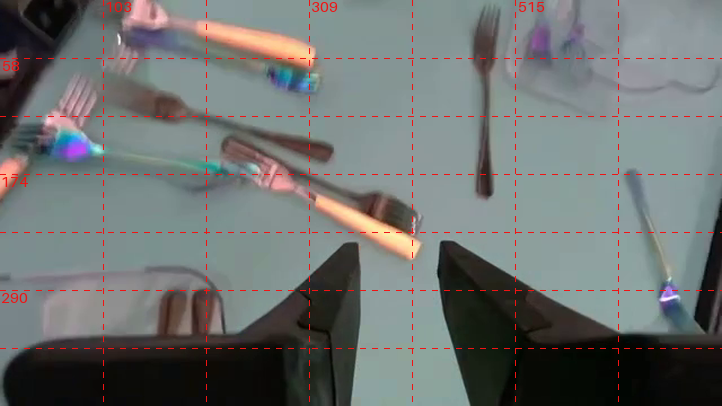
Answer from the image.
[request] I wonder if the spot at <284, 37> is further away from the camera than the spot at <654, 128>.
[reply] No
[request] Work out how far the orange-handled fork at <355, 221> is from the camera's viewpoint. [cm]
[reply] Roughly 35.0 cm from the viewpoint.
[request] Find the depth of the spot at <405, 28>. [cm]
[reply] The depth is 39.3 cm.
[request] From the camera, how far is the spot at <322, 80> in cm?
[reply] Approximately 36.9 cm.
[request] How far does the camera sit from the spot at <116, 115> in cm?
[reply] The depth is 32.6 cm.
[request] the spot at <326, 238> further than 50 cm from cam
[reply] No
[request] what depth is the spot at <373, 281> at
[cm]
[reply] The spot at <373, 281> sits about 36.1 cm away.
